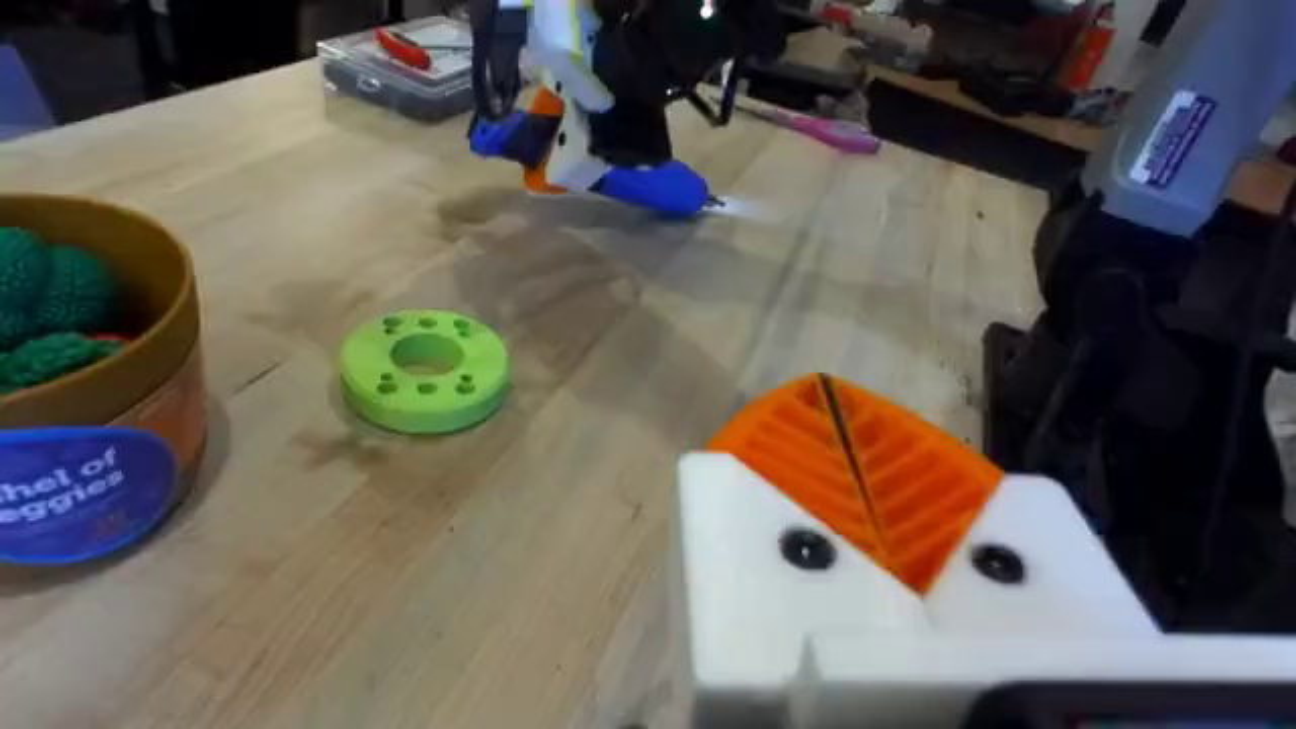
the lime-green disc width = 3 inches.
the lime-green disc distance from lens = 16 inches.
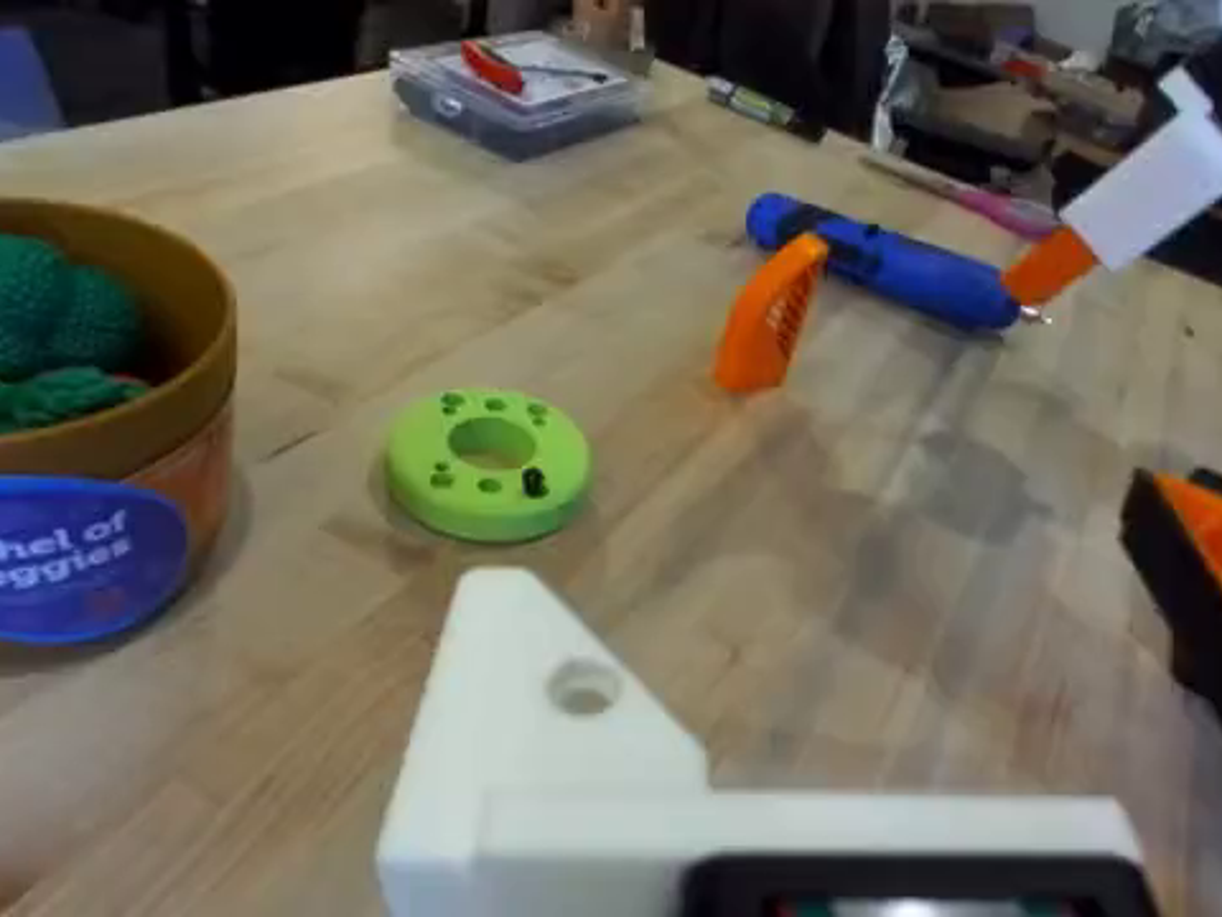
the lime-green disc distance from lens = 17 inches.
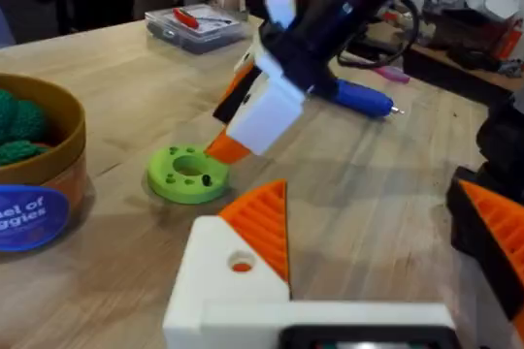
the lime-green disc distance from lens = 15 inches.
